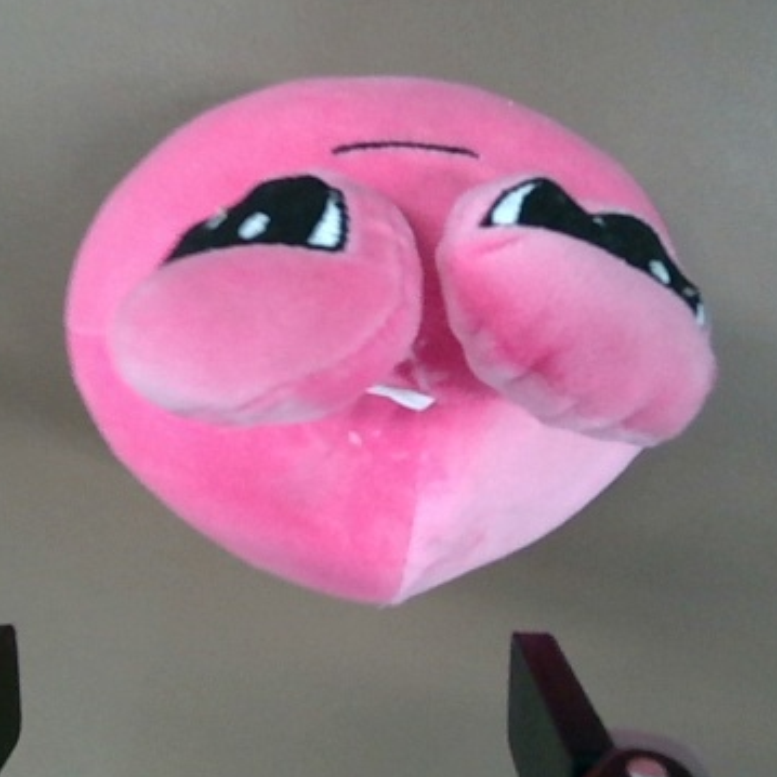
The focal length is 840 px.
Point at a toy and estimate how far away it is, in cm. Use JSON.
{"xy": [366, 366], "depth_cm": 13.9}
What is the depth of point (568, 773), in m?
0.114
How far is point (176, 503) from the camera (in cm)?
23.3
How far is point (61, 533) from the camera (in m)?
0.356
